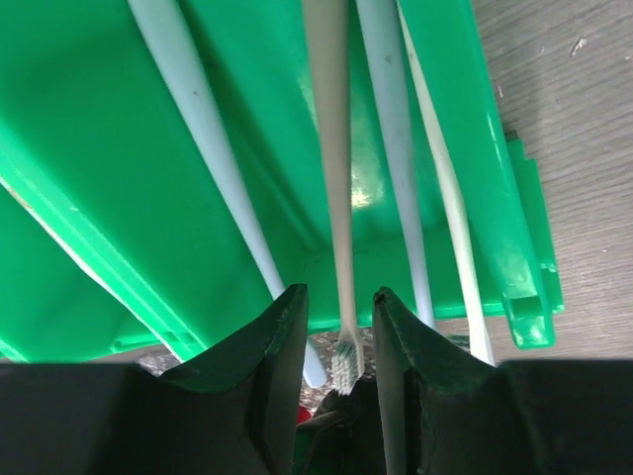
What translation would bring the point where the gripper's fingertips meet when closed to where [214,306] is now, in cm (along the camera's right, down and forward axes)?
(-4.4, 0.5, 0.9)

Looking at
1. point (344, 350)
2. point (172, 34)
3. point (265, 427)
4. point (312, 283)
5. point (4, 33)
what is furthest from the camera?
point (312, 283)

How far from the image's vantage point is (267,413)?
0.242ft

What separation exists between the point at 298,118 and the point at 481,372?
127 mm

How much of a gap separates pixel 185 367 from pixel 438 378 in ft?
0.148

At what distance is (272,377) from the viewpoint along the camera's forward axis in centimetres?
7.8

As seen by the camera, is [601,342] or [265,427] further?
[601,342]

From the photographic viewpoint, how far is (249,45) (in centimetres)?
15.8

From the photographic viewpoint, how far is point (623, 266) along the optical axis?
0.557 ft

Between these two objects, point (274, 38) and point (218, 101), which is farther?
point (218, 101)

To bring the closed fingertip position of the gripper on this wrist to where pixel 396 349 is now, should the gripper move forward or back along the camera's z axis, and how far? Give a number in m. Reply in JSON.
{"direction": "back", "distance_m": 0.060}

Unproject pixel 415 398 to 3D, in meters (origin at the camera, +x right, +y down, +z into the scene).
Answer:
(0.014, 0.023, 0.060)

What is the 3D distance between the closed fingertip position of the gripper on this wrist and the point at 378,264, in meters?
0.043

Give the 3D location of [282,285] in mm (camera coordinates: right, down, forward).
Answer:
(-14, 20, 179)

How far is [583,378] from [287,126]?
0.518 feet

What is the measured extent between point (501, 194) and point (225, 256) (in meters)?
0.109

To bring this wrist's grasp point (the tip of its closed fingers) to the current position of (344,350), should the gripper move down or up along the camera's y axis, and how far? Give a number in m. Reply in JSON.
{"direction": "down", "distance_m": 0.026}

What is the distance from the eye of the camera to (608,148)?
142mm

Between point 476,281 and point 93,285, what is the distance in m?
0.205

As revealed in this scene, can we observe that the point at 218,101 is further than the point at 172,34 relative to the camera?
Yes

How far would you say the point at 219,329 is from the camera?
159 millimetres

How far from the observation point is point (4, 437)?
0.032 meters

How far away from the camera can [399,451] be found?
77 mm

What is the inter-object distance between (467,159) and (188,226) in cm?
10.2

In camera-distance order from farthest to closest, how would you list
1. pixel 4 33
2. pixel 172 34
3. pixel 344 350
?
pixel 344 350 > pixel 172 34 > pixel 4 33

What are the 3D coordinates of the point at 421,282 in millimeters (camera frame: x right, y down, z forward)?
(39, 16, 154)

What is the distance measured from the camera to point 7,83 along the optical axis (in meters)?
0.113
